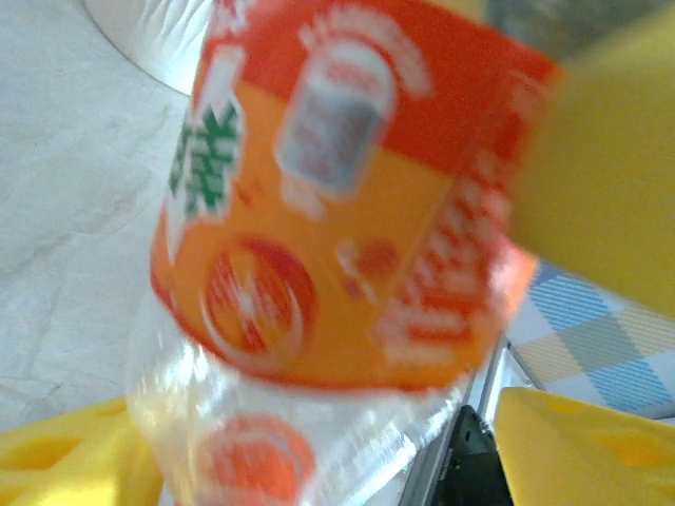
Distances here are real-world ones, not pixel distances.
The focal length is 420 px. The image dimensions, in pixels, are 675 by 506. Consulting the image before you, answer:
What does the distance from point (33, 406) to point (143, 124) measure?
26.6cm

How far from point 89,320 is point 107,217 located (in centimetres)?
8.9

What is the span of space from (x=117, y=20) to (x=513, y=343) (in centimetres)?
72.2

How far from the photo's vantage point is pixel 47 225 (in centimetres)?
29.9

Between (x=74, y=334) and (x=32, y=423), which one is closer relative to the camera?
(x=32, y=423)

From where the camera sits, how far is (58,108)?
34.7 centimetres

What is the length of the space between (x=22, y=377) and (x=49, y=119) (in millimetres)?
210

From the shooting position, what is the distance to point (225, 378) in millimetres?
65

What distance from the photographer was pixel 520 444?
0.273 ft

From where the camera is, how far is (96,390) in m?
0.272

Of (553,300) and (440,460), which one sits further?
(553,300)

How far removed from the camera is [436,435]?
0.467 metres

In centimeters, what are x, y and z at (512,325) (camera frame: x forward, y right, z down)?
(70.2, 30.7, 12.1)

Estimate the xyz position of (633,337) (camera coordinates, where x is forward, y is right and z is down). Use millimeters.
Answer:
(616, 454, 126)

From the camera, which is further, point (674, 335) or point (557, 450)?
point (674, 335)

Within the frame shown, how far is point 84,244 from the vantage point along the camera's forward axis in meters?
0.311

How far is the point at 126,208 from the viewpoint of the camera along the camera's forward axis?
34.7 cm
